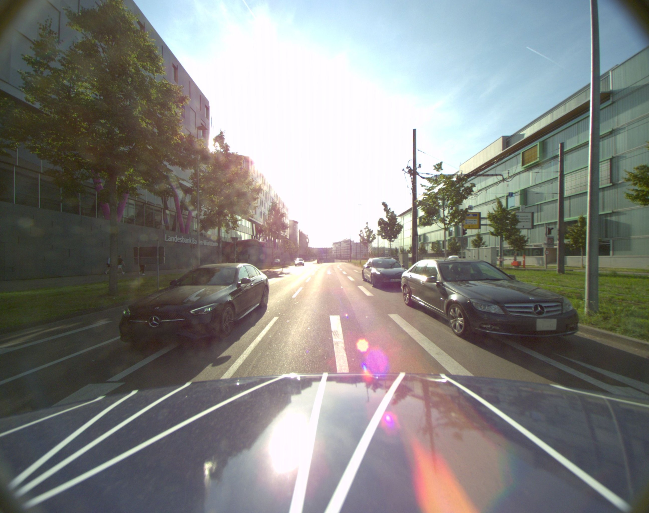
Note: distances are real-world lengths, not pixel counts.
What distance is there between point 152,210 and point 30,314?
25045 mm

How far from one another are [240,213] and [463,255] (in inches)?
1003

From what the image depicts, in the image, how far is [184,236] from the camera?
31.7 m

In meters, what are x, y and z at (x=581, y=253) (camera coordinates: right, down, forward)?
(32.82, -0.68, 29.28)

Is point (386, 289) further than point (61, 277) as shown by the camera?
No

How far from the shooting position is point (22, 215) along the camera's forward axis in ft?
48.7

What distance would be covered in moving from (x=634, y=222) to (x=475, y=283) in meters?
41.4

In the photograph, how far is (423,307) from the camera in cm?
566

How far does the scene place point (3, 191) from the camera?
15.3m

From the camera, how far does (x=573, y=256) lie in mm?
34994

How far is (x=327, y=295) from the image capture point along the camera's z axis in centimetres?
1003

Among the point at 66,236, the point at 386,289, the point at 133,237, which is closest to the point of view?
the point at 386,289

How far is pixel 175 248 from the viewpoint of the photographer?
29664 millimetres

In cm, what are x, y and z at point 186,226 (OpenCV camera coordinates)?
(-2005, -471, 3273)

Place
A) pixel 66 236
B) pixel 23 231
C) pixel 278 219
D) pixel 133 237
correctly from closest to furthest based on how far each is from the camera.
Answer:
pixel 23 231 → pixel 66 236 → pixel 133 237 → pixel 278 219

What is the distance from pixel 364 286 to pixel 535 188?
159 feet

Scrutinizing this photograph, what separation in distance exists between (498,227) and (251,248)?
172ft

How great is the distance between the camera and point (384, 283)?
10.6 m

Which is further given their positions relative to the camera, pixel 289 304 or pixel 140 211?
pixel 140 211

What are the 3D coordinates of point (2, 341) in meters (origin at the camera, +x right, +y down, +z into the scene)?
(-7.32, 1.86, 5.16)

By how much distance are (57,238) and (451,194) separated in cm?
2655

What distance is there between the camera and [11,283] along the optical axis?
13.8m

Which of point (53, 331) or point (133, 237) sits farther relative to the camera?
point (133, 237)
